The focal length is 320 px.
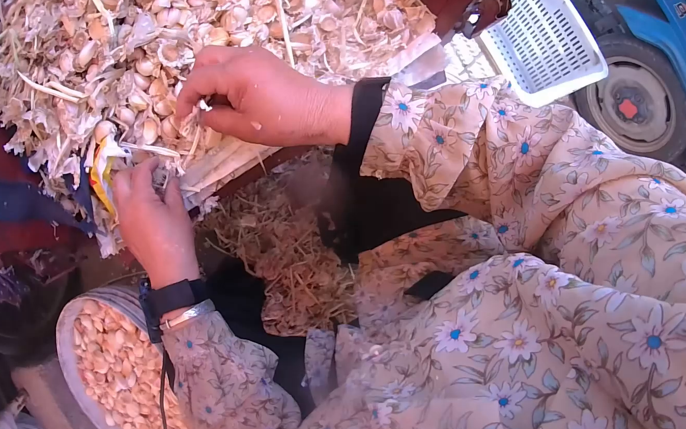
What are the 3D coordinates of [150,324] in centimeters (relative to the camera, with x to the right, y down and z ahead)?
(-19.6, 10.9, 26.4)

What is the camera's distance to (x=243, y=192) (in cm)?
72.1

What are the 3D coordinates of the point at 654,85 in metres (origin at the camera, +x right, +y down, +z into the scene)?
(0.883, -0.376, 0.521)

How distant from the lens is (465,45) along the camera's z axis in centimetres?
56.7

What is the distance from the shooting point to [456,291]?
8.13 inches

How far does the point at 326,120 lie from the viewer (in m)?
0.22

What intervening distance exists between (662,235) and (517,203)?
0.13m

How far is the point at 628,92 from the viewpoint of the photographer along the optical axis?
60.7cm

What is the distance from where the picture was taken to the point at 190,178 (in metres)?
0.33

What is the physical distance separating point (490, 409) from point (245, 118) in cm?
22.5

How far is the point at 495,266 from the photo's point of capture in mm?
187

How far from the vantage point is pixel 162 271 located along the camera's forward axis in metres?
0.25

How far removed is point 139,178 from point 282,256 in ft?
1.24

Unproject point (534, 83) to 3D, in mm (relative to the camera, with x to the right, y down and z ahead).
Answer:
(588, -414, 806)

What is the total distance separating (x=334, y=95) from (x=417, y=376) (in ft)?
0.66

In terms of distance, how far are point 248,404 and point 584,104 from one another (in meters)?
1.19

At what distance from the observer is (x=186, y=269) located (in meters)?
0.26

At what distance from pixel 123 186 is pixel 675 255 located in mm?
393
